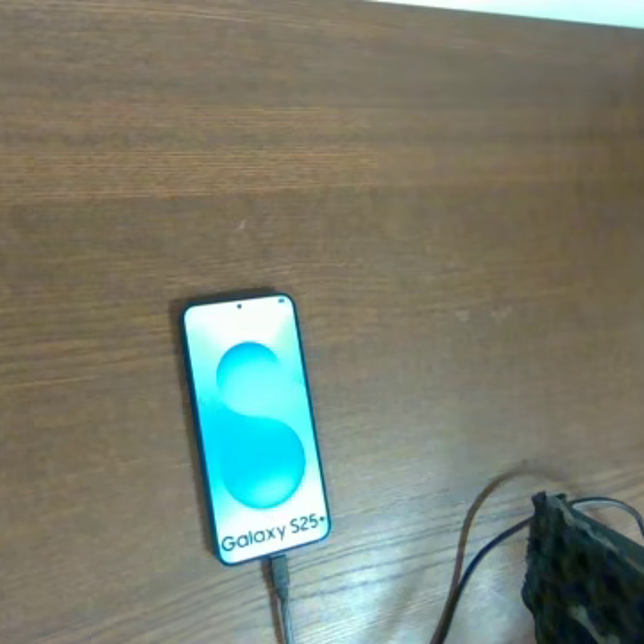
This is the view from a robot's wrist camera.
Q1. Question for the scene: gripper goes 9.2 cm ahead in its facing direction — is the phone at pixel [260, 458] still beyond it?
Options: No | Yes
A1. Yes

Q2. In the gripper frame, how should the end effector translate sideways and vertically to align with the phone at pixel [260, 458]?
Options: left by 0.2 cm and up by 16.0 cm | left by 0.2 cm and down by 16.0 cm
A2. left by 0.2 cm and down by 16.0 cm

